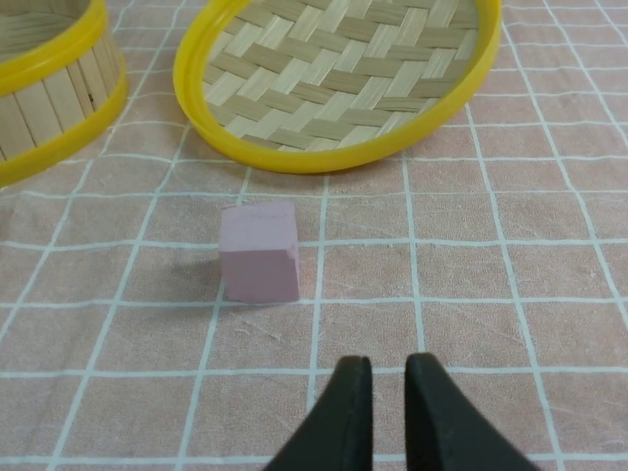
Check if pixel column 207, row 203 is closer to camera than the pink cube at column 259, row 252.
no

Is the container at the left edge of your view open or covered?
It is open at the top.

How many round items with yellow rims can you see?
There are two round items with yellow rims.

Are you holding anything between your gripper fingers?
No, there is nothing between my gripper fingers.

